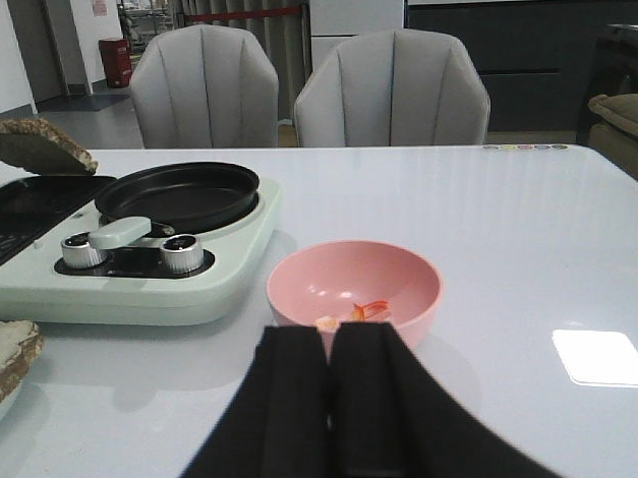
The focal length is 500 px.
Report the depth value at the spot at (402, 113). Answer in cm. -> Roughly 129.6 cm.
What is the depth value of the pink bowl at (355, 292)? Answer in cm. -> Roughly 43.0 cm.
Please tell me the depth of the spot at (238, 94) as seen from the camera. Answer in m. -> Roughly 1.720 m.
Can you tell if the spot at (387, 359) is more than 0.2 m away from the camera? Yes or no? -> No.
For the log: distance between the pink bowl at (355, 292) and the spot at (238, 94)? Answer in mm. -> Roughly 1435 mm.
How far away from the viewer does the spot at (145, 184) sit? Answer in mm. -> Roughly 561 mm.
